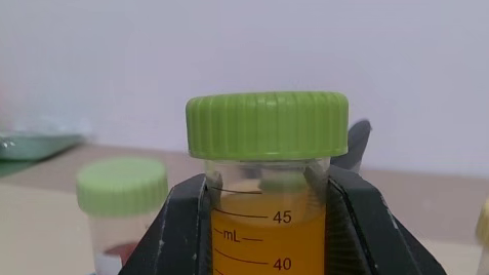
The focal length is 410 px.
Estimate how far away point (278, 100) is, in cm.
7.4
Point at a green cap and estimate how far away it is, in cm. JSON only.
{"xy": [266, 125], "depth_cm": 7.4}
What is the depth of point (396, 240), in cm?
6.6
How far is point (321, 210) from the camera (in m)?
0.083
